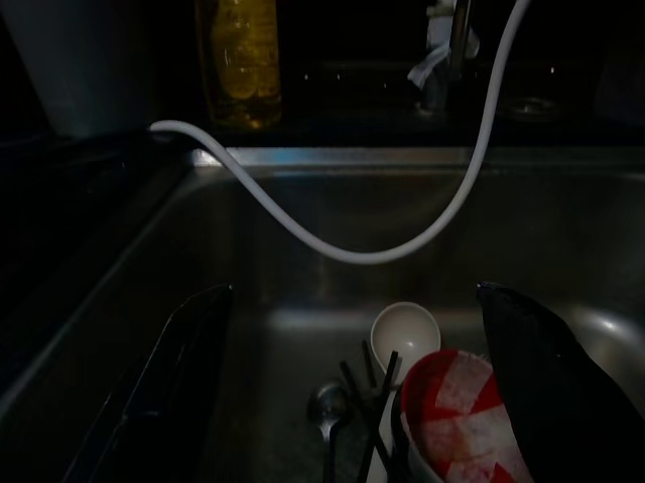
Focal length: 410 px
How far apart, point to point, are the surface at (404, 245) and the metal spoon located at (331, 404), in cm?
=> 17.3
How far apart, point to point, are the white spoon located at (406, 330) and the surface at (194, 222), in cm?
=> 26.0
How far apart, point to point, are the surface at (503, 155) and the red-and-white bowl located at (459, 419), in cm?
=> 26.1
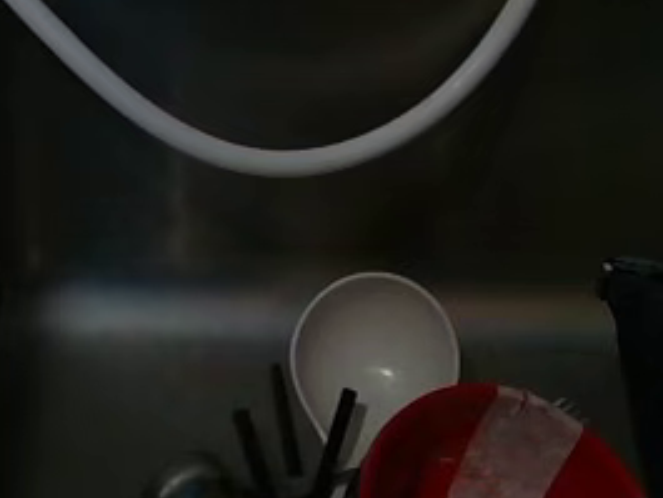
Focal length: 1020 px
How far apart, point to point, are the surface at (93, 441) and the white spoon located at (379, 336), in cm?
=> 13.9
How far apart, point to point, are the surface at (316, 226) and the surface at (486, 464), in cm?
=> 12.6
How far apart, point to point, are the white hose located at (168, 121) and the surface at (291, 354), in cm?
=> 12.3
